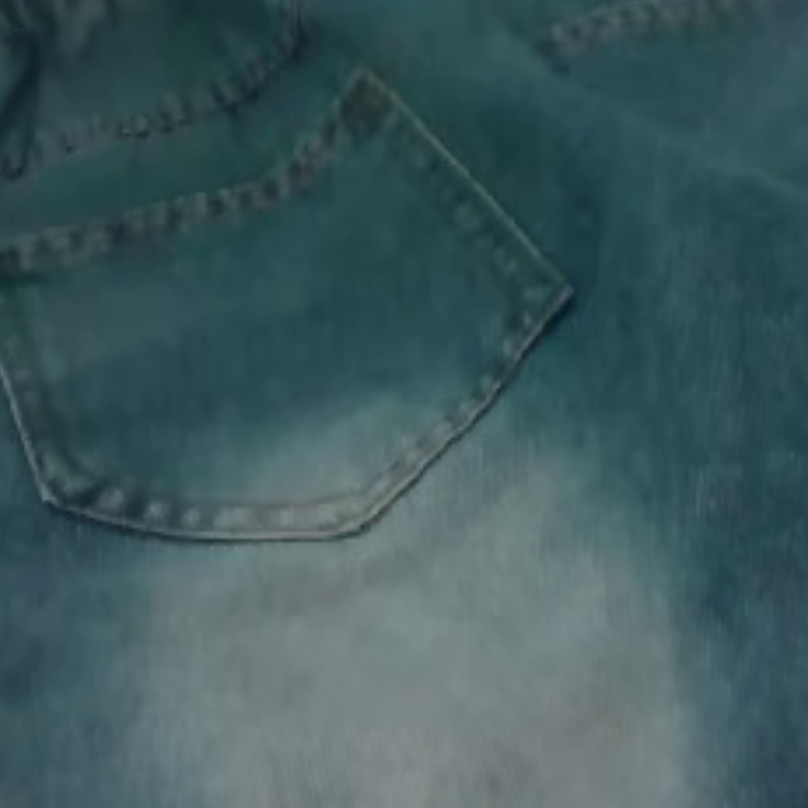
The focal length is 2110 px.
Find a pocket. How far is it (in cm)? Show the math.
Location: (236, 365)
Edge pixels: (25, 452), (516, 231)
Apparent size = √((516 − 25)² + (452 − 231)²) = 538 px
Physical size ≈ 11.7 cm
Distance = focal length × physical size ÷ apparent size = 2110 × 11.7 ÷ 538 = 45.9 cm
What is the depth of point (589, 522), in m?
0.390
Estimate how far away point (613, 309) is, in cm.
43.5
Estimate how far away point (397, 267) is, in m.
0.473
